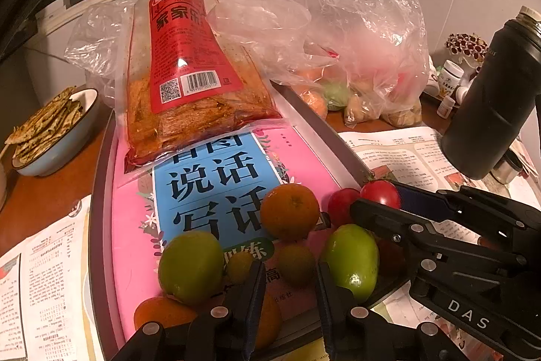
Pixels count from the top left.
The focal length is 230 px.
width of the small brownish fruit in scene (meters)	0.025
distance the small brownish fruit seen at (297, 264) to the tray seen at (96, 215) (meters)	0.165
